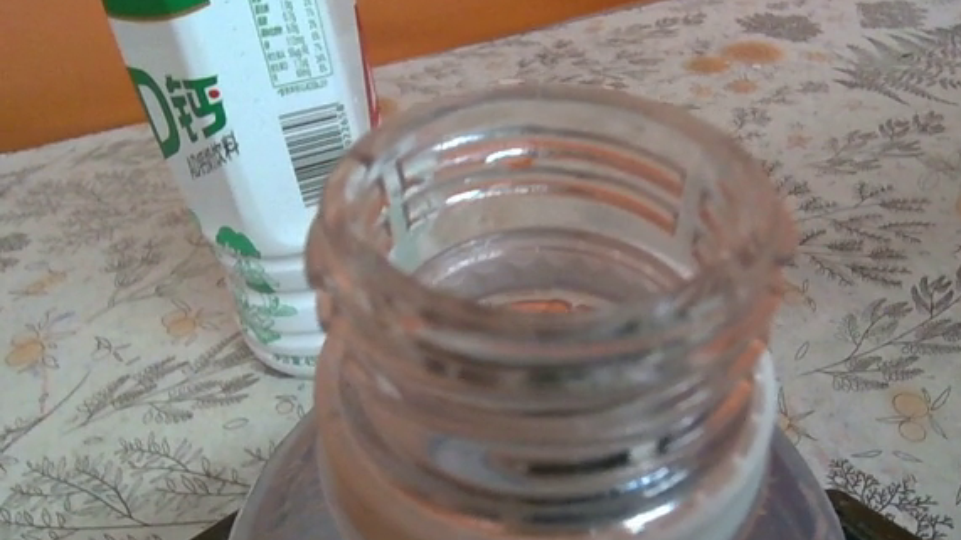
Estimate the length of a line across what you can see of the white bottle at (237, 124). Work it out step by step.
Real span ≈ 6.2 cm
Edge pixels: (158, 146), (373, 89)
Span in pixels = √((373 - 158)² + (146 - 89)²) = 222 px
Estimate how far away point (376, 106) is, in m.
0.204
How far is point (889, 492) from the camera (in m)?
0.195
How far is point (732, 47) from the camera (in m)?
0.452
